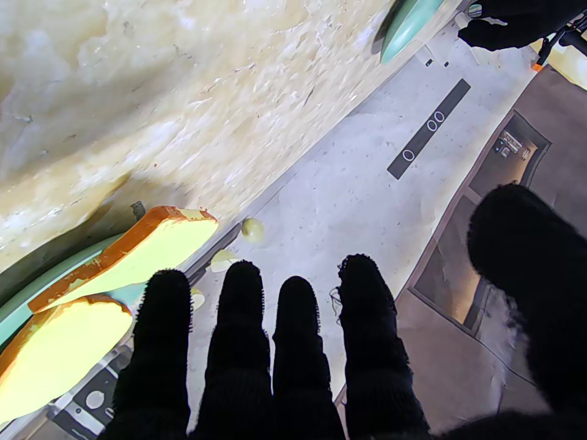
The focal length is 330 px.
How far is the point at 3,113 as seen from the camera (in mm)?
120

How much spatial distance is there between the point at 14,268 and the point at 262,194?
0.43 metres

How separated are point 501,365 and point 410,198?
14.43 inches

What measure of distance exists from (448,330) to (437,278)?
0.10m

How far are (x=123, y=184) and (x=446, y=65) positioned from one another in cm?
93.7

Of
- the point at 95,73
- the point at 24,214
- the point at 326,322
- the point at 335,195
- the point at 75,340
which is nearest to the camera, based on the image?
the point at 95,73

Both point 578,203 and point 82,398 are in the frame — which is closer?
point 82,398

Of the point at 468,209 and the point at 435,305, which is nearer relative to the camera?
the point at 435,305

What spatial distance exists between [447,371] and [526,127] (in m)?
0.70

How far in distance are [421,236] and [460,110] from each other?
1.284 feet

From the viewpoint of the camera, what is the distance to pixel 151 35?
5.63 inches

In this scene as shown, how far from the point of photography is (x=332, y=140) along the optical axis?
714mm

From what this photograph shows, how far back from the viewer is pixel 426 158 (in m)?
0.76

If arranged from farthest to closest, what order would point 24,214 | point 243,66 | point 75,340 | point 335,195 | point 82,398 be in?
point 335,195 → point 82,398 → point 75,340 → point 243,66 → point 24,214

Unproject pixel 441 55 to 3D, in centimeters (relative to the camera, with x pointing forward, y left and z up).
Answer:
(88.7, -41.0, 45.3)

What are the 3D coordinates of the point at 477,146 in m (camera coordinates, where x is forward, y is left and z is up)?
(0.806, -0.463, 0.186)

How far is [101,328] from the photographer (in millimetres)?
312

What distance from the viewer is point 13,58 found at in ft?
0.36

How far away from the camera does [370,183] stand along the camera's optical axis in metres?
0.70

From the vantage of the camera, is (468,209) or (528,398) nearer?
(528,398)

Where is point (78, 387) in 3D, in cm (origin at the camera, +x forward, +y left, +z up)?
(44.0, 27.0, -21.2)

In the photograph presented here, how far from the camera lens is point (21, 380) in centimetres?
24.9

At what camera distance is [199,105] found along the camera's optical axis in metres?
0.21
